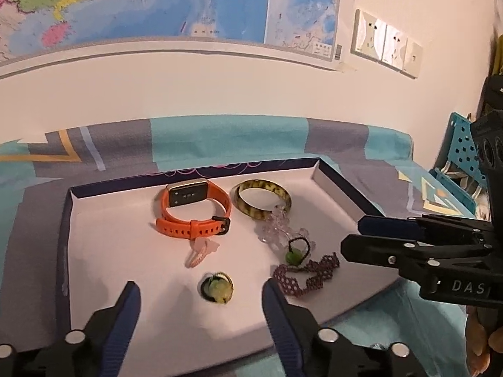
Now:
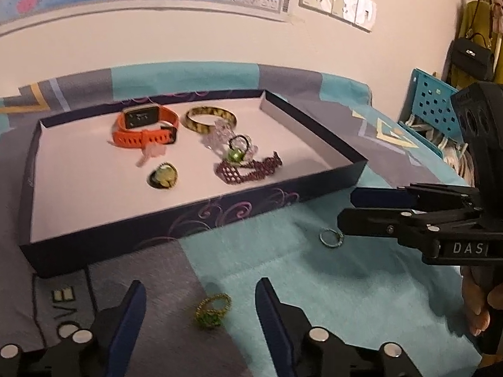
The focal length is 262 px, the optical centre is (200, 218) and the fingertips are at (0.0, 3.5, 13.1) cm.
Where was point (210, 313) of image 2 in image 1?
out of view
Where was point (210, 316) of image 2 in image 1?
out of view
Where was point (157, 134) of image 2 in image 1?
[209, 226]
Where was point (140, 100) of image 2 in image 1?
[186, 172]
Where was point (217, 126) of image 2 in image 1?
[273, 214]
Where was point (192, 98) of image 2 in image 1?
[244, 170]
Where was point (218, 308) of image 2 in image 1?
out of view
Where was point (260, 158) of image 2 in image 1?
[317, 257]
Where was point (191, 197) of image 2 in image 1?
[247, 316]
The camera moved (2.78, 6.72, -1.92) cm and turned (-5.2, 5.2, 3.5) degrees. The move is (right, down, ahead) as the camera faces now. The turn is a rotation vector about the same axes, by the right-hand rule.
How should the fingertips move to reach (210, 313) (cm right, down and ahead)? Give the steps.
Match in image 1: out of view, so can't triangulate
Estimated depth ≈ 13.1 cm
Right of the camera ≈ 0.5 cm
Down from the camera ≈ 5.0 cm
Offset = (right, down, depth) − fingertips = (0.5, 5.0, 13.1) − (0.0, 3.5, 13.1) = (0.5, 1.5, 0.0) cm
Would the fingertips close on that exact spot? maybe
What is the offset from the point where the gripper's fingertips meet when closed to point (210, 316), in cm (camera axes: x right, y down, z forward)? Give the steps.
Match in image 1: out of view, so can't triangulate
Estimated depth ≈ 13.0 cm
Right of the camera ≈ 0.5 cm
Down from the camera ≈ 5.1 cm
Offset = (right, down, depth) − fingertips = (0.5, 5.1, 13.0) − (0.0, 3.5, 13.1) = (0.5, 1.6, -0.1) cm
Would the fingertips close on that exact spot? maybe
